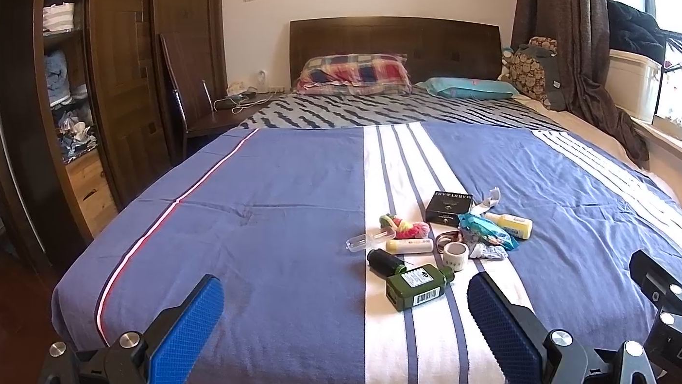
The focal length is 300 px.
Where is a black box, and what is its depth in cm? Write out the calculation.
Position in the image: (450, 207)
Edges: (426, 207), (469, 211)
Span in pixels = √((469 − 426)² + (211 − 207)²) = 43 px
Real span ≈ 7.1 cm
Depth = focal length × real span ÷ span in pixels = 300 × 7.1 ÷ 43 = 49.5 cm
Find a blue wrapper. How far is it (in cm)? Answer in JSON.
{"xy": [486, 230], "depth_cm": 38.2}
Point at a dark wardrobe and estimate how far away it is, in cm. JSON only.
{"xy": [105, 73], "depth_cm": 93.4}
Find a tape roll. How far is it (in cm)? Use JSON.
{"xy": [455, 254], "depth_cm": 38.0}
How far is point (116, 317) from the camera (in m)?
0.287
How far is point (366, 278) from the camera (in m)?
0.366
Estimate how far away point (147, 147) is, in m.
1.324
